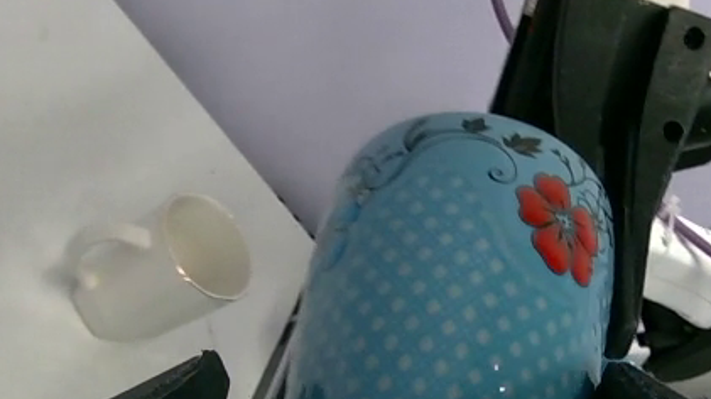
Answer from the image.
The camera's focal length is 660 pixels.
Question: Suppose a robot must pull the white mug, not push it, so it lines up with the image centre. Which side of the white mug should the gripper hold, left or right?
Answer: Right

Question: If a point cloud filter discards everything beyond a cutoff distance, which of the white mug or the light blue cup could survive while the other is cut?
Answer: The light blue cup

Question: As the wrist camera sees it, which direction, left or right, brings the gripper toward contact with the white mug?
Answer: Left

Question: Suppose a leash fixed at the camera lets a toy go as far as the white mug at most. Could the toy get to the light blue cup?
Answer: Yes

